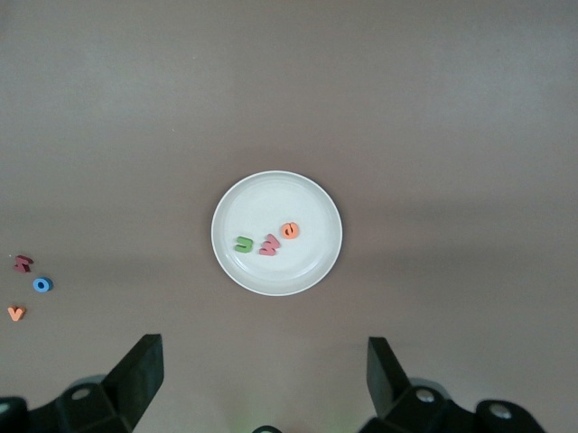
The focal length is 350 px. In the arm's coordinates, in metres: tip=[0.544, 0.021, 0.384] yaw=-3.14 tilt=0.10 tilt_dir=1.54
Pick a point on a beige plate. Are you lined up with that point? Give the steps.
Beige plate: pixel (271, 194)
Spot straight below the gripper: (282, 203)
Error right in the picture: about -0.016 m
Error up in the picture: about 0.014 m
Picture right, in the arm's axes = (cos(yaw), sin(yaw)) = (cos(-3.14), sin(-3.14)) = (-1.000, -0.002)
Picture up, in the arm's axes = (-sin(yaw), cos(yaw)) = (0.002, -1.000)
Move = error right * picture right + error up * picture up = -0.016 * (-1.000, -0.002) + 0.014 * (0.002, -1.000) = (0.016, -0.014) m
New position = tip + move = (0.544, 0.021) + (0.016, -0.014) = (0.560, 0.007) m
Distance to move = sqrt(0.016^2 + (-0.014)^2) = 0.021 m
Lined up (within 0.02 m)? 0.021 >= 0.02, so no
